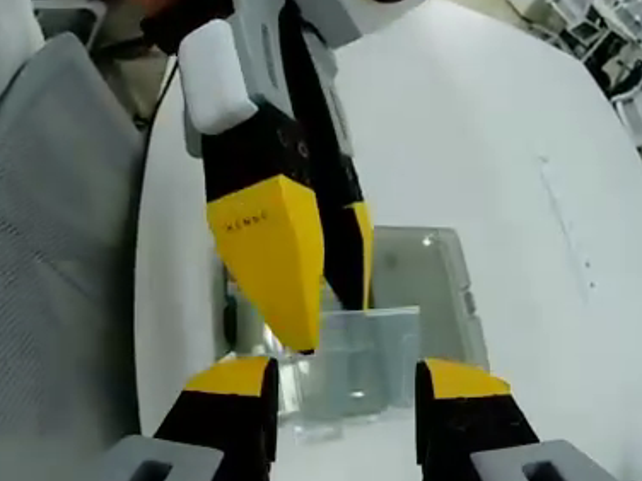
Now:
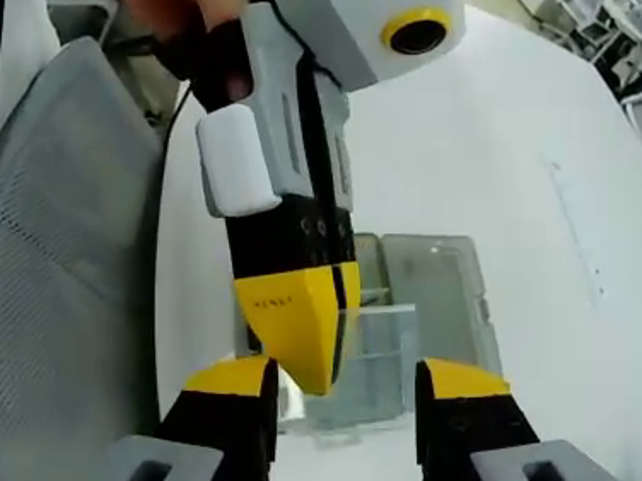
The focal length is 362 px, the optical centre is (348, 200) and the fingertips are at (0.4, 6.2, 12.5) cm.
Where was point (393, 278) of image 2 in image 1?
[374, 271]
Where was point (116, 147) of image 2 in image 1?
[100, 145]
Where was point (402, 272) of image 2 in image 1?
[383, 263]
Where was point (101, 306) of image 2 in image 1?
[83, 303]
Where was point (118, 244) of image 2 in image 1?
[100, 243]
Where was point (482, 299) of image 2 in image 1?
[467, 292]
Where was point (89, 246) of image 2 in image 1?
[71, 242]
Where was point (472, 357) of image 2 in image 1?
[459, 351]
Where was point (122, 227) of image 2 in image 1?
[103, 226]
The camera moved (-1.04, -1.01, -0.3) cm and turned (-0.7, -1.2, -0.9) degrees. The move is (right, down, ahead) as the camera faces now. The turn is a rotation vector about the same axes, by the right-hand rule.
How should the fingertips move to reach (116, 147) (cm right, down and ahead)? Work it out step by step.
Match in image 1: (100, 145)
Lens distortion: too large to triangulate
Estimated depth ≈ 26.3 cm
Right of the camera ≈ -19.9 cm
Down from the camera ≈ -4.5 cm
From the fingertips = (right, down, depth) - fingertips = (-19.9, -4.5, 26.3) - (0.4, 6.2, 12.5) = (-20.3, -10.7, 13.8) cm
Between the fingers? no
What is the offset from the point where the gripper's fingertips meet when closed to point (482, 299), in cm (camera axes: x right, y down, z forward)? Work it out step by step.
Match in image 1: (467, 292)
Lens distortion: too large to triangulate
Estimated depth ≈ 34.0 cm
Right of the camera ≈ 13.6 cm
Down from the camera ≈ 10.1 cm
From the fingertips = (right, down, depth) - fingertips = (13.6, 10.1, 34.0) - (0.4, 6.2, 12.5) = (13.2, 3.9, 21.5) cm
Between the fingers? no
